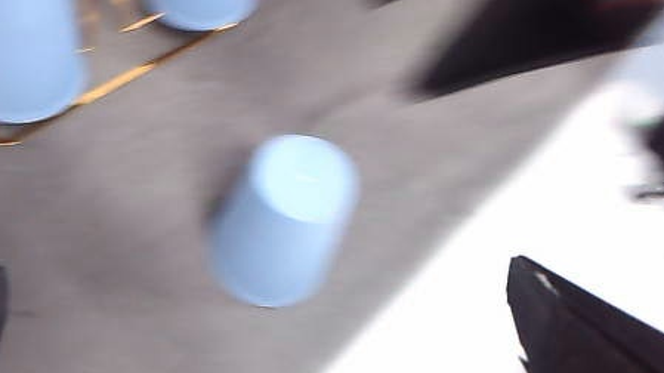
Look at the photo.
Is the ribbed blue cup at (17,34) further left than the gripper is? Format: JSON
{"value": true}
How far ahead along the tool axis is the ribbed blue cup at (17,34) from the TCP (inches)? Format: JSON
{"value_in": 10.8}
